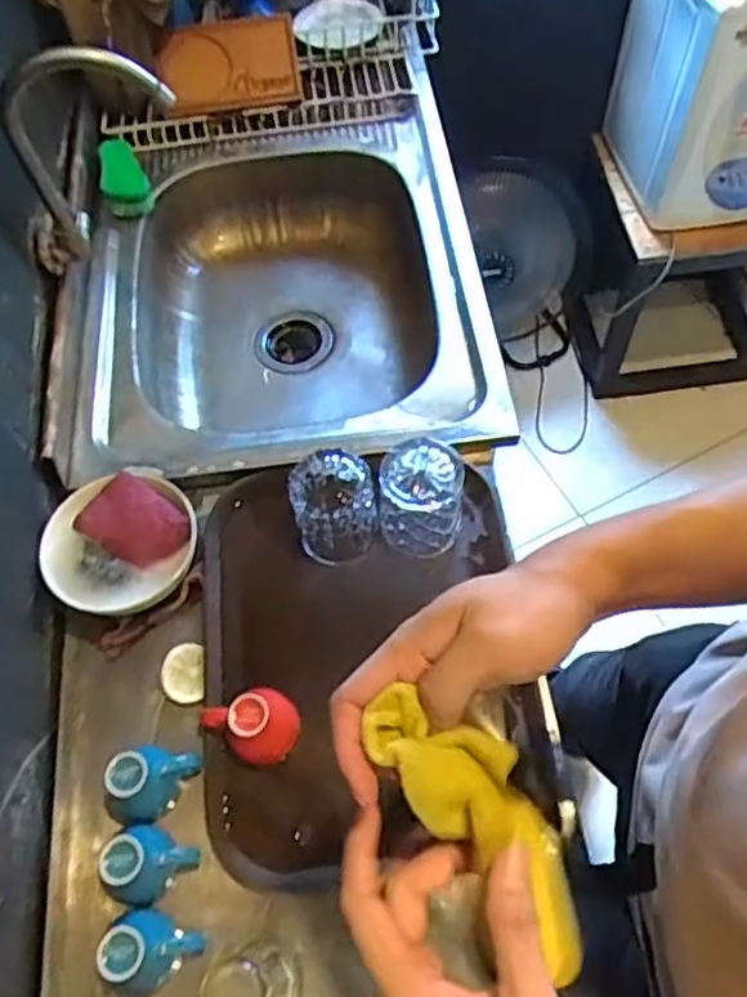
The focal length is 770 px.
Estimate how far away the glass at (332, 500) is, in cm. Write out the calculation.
Endpoints: (332, 448), (332, 565)
True size ≈ 11.6 cm
Apparent size = 565 - 448 = 117 px
Depth = focal length · true size / apparent size = 770 · 11.6 / 117 = 76.3 cm
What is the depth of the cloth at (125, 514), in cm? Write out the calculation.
Endpoints: (100, 490), (173, 555)
True size ≈ 9.6 cm
Apparent size = √((173 - 100)² + (555 - 490)²) = 98 px
Depth = focal length · true size / apparent size = 770 · 9.6 / 98 = 75.4 cm
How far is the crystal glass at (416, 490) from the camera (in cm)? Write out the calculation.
Endpoints: (422, 438), (421, 557)
True size ≈ 11.7 cm
Apparent size = √((422 - 421)² + (557 - 438)²) = 119 px
Depth = focal length · true size / apparent size = 770 · 11.7 / 119 = 75.7 cm
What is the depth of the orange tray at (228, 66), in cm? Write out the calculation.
Endpoints: (157, 75), (296, 57)
True size ≈ 19.4 cm
Apparent size = √((296 - 157)² + (75 - 57)²) = 140 px
Depth = focal length · true size / apparent size = 770 · 19.4 / 140 = 106.7 cm
